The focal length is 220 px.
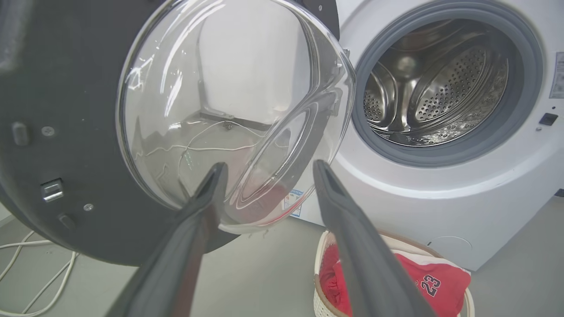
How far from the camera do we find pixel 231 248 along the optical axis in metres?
0.650

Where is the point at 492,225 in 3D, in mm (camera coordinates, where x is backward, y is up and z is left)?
(-505, -180, -526)

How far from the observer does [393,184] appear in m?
0.556

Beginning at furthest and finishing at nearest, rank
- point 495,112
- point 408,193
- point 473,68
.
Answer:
1. point 473,68
2. point 408,193
3. point 495,112

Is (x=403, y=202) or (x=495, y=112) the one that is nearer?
(x=495, y=112)

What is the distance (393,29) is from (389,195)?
38.6 centimetres

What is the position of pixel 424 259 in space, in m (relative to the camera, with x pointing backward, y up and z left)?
(-0.497, -0.254, -0.344)

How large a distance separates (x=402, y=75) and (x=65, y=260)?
1207mm

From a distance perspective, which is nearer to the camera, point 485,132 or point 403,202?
point 485,132

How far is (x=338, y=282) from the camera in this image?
1.591 feet

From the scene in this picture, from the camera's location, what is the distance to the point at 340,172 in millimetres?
568

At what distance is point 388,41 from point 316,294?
0.518 meters

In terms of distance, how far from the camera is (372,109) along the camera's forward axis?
33.41 inches

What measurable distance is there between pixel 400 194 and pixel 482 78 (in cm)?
51.3

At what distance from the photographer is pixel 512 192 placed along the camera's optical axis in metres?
0.451

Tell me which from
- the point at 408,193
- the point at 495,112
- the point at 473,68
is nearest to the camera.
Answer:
the point at 495,112

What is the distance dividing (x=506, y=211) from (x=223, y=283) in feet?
2.348

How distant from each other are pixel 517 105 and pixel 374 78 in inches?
17.48

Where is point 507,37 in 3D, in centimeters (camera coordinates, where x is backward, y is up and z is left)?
(-35.2, 20.2, -40.1)

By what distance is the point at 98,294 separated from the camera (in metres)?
0.520

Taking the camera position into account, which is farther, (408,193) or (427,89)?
(427,89)

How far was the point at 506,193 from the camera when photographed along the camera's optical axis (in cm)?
45.8

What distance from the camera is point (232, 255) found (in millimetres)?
634
